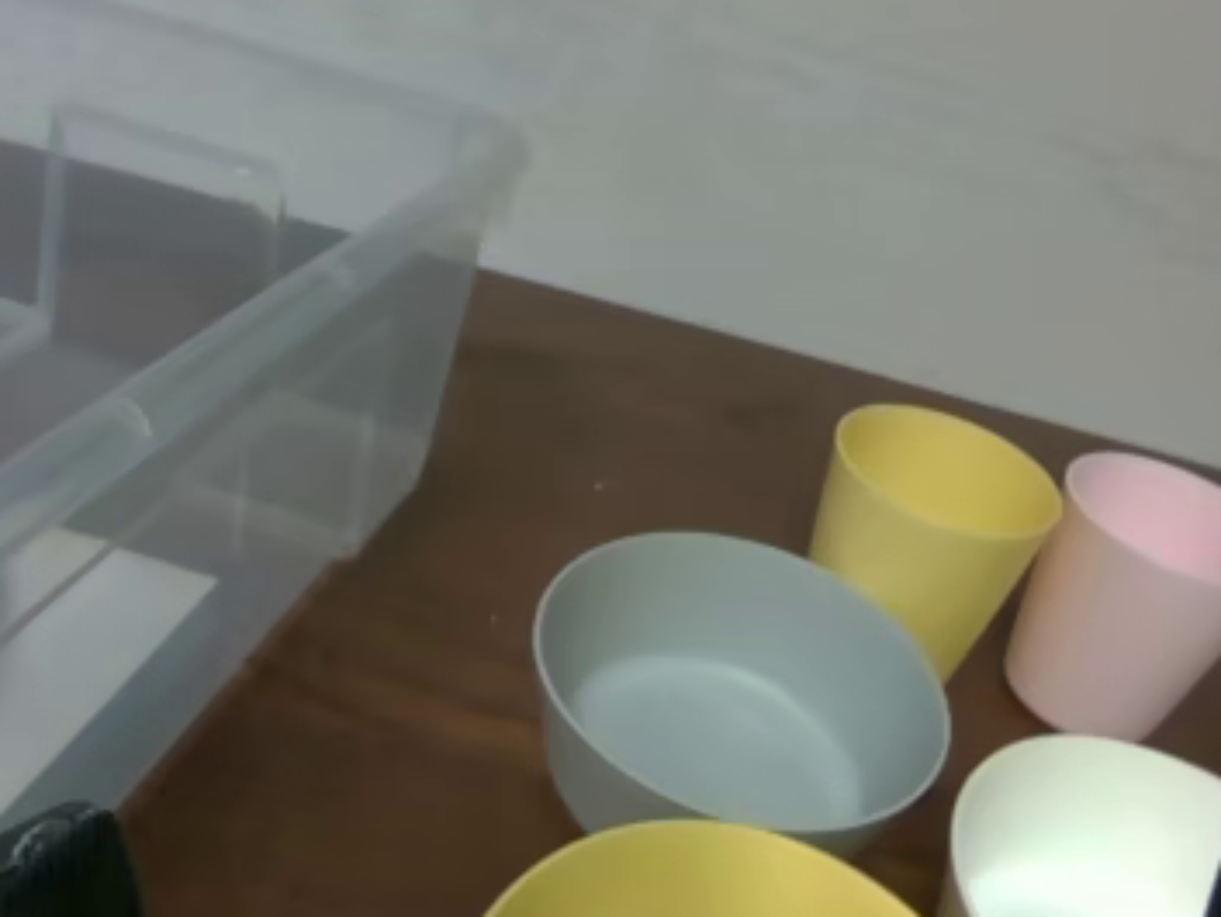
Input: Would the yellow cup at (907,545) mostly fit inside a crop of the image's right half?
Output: yes
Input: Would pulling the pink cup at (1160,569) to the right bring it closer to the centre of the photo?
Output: no
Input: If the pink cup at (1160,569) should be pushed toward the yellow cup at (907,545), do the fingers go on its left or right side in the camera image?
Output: right
